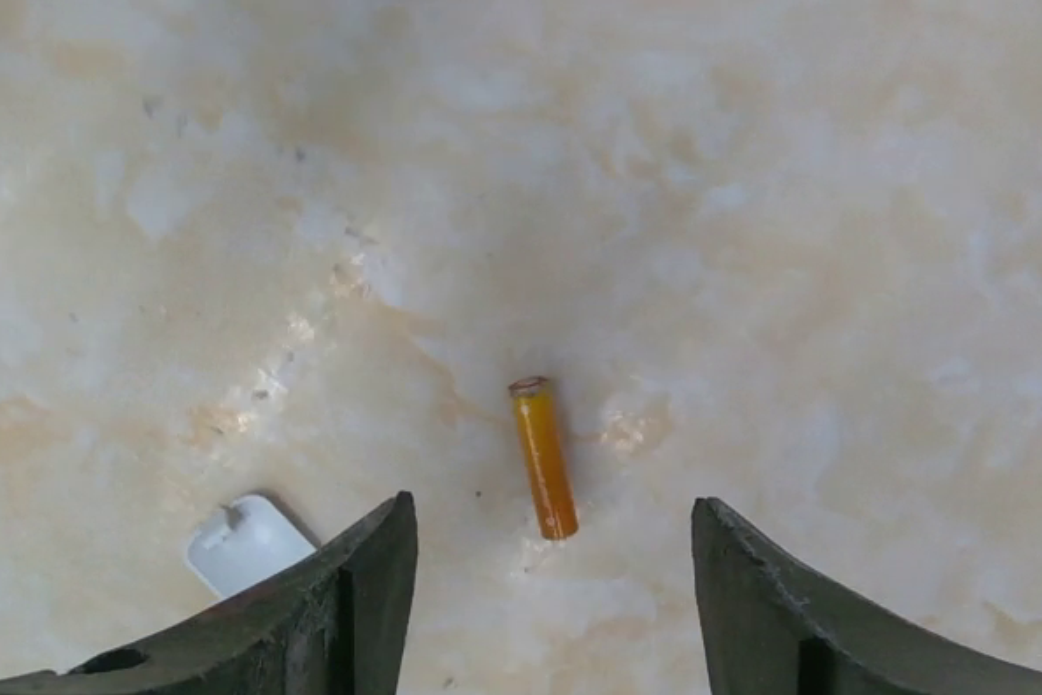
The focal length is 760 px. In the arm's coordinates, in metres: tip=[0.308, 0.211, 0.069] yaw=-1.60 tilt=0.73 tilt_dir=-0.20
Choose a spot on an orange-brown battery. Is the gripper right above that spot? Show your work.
Orange-brown battery: pixel (534, 411)
Spot straight below the gripper: (527, 456)
Error right in the picture: about 0.002 m
Error up in the picture: about 0.012 m
Picture right, in the arm's axes = (cos(yaw), sin(yaw)) = (cos(-1.60), sin(-1.60)) = (-0.029, -1.000)
Picture up, in the arm's axes = (-sin(yaw), cos(yaw)) = (1.000, -0.029)
Move = error right * picture right + error up * picture up = 0.002 * (-0.029, -1.000) + 0.012 * (1.000, -0.029) = (0.012, -0.002) m
Target = tip + move = (0.308, 0.211) + (0.012, -0.002) = (0.320, 0.209) m
Distance to move = sqrt(0.012^2 + (-0.002)^2) = 0.012 m
Lined up (within 0.02 m)? 0.012 < 0.02, so yes
